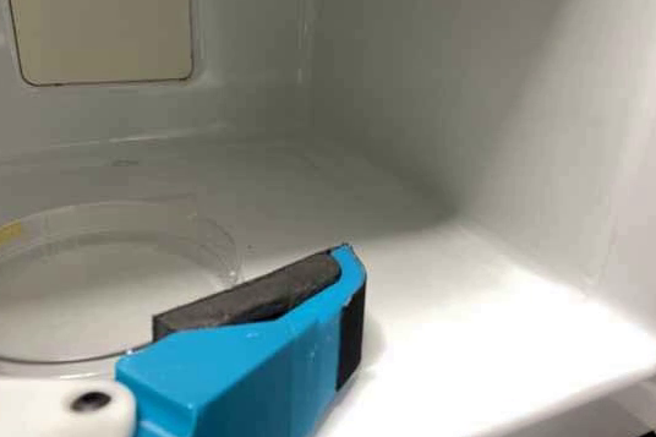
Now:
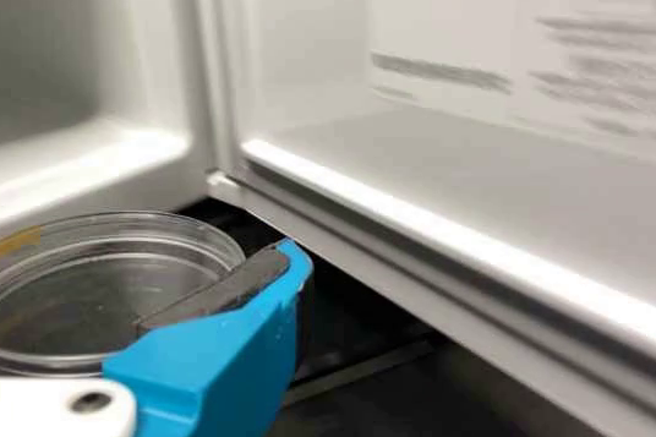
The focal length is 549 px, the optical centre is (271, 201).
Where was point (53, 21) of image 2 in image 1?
[430, 74]
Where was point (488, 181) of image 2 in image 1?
out of view
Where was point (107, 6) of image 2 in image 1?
[565, 83]
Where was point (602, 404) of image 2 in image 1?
out of view
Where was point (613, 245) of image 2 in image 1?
out of view
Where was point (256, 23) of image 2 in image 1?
out of view
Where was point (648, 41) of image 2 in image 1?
out of view
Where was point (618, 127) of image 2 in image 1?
out of view
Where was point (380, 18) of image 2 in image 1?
out of view
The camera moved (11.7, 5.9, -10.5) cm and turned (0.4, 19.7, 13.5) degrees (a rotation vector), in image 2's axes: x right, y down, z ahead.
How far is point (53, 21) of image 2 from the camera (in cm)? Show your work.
Same point in image 1: (430, 74)
Lens distortion: small
Without the rotation = (430, 74) rotated by (-0.4, -19.7, -13.5) degrees = (206, 71)
Shift in x = 206 − 53 = 153 px
Pixels from centre = 206 − 271 = -65 px
Depth = (focal length × move right − pixels from centre × move ahead) ÷ shift = (549 × 11.7 − (-65) × (-10.5)) ÷ 153 = (6423.3 − 682.5) ÷ 153 = 5740.8 ÷ 153 = 37.5 cm
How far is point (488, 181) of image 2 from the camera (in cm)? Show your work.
Same point in image 1: out of view, so can't triangulate
Estimated depth ≈ 17.0 cm
